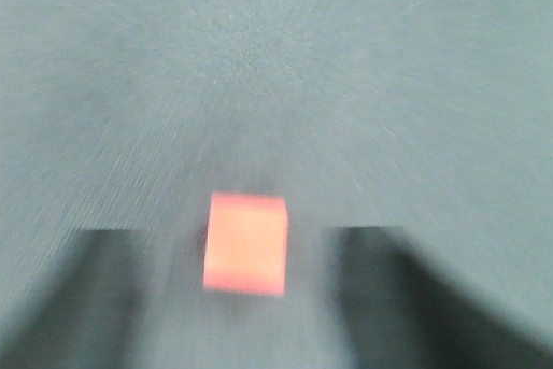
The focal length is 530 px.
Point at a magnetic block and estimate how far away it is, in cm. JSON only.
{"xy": [249, 224], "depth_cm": 24.4}
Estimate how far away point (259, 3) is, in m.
0.326
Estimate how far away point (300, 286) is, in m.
0.265
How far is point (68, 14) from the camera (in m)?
0.324
